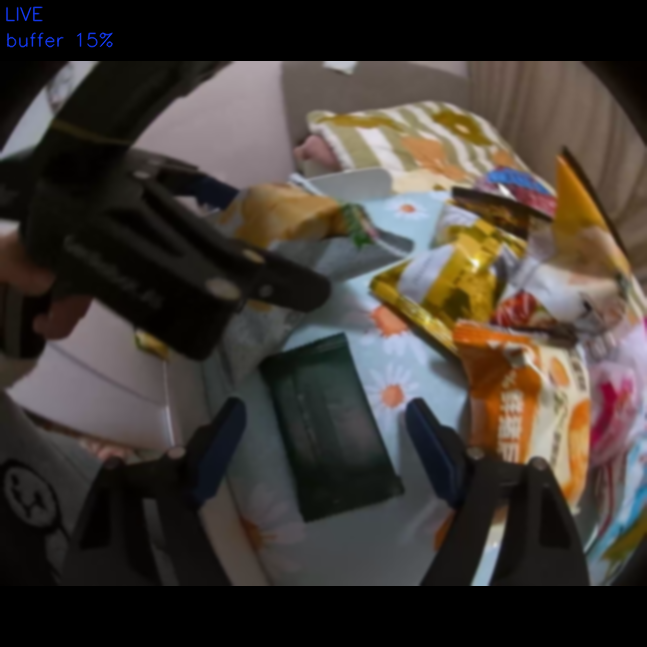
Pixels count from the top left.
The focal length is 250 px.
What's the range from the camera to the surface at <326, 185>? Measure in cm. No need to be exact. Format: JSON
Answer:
{"estimate_cm": 19}
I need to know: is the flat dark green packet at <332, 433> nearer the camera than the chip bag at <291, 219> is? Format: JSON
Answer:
{"estimate": false}
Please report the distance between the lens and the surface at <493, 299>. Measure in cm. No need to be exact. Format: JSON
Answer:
{"estimate_cm": 11}
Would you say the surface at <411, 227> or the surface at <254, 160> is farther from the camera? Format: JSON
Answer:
{"estimate": "surface at <254, 160>"}
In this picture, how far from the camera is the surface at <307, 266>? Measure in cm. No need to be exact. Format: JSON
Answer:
{"estimate_cm": 11}
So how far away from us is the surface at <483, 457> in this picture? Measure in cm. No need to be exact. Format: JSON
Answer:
{"estimate_cm": 6}
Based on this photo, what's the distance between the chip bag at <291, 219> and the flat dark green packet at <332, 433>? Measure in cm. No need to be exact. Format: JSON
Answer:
{"estimate_cm": 10}
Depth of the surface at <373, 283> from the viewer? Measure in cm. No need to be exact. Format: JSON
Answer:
{"estimate_cm": 15}
